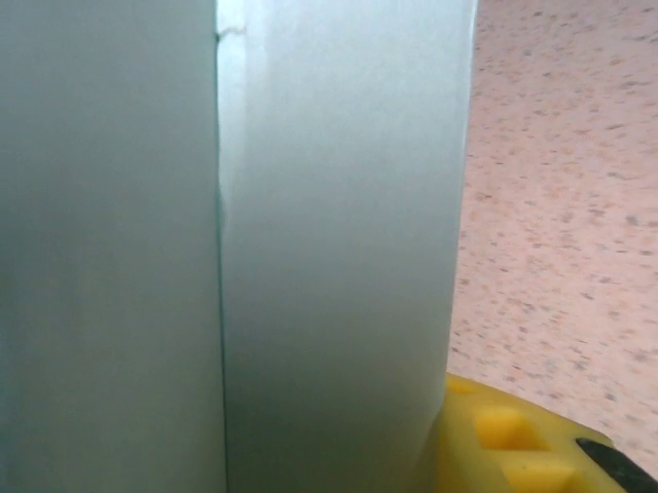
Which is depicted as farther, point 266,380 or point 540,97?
point 540,97

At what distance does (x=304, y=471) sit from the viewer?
62 mm

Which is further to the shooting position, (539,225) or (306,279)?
(539,225)

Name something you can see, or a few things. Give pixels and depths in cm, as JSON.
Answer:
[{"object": "box", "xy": [226, 247], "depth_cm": 5.6}]

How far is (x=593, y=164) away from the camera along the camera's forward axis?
218 millimetres

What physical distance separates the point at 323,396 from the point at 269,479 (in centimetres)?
1.6

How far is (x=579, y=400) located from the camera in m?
0.195

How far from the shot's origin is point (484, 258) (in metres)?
0.234

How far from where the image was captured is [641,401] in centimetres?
18.4

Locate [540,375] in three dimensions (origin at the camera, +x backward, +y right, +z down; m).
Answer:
(-0.205, 0.109, 0.067)

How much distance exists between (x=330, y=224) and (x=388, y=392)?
0.091 ft

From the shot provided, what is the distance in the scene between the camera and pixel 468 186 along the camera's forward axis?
0.818 feet

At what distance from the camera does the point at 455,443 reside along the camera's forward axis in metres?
0.060

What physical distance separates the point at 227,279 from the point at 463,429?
0.147 feet

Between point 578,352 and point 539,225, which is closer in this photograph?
point 578,352

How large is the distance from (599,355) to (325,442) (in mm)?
191

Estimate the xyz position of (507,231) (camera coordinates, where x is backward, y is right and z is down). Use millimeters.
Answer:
(-231, 104, -8)

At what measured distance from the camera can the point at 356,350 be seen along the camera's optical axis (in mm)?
61
